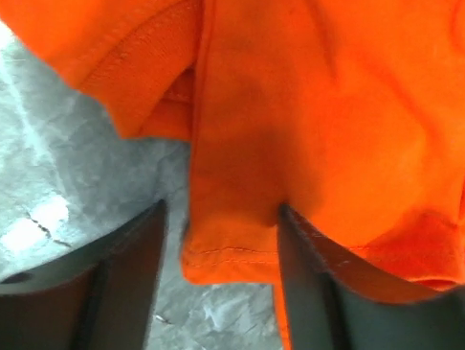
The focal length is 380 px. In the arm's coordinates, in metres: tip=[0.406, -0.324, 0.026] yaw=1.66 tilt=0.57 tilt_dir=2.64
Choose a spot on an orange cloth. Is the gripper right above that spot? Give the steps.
Orange cloth: pixel (349, 79)
Going straight down, the gripper lands at: (220, 212)
Offset right in the picture: about 0.050 m
Offset up in the picture: about 0.051 m
Picture right, in the arm's axes = (cos(yaw), sin(yaw)) = (cos(1.66), sin(1.66)) = (-0.089, 0.996)
Picture up, in the arm's axes = (-sin(yaw), cos(yaw)) = (-0.996, -0.089)
Move = offset right * picture right + offset up * picture up = 0.050 * (-0.089, 0.996) + 0.051 * (-0.996, -0.089) = (-0.055, 0.045) m
Target = tip + move = (0.406, -0.324) + (-0.055, 0.045) = (0.351, -0.279) m
Distance to move = sqrt((-0.055)^2 + 0.045^2) = 0.071 m
Lined up (within 0.02 m)? 0.071 >= 0.02, so no
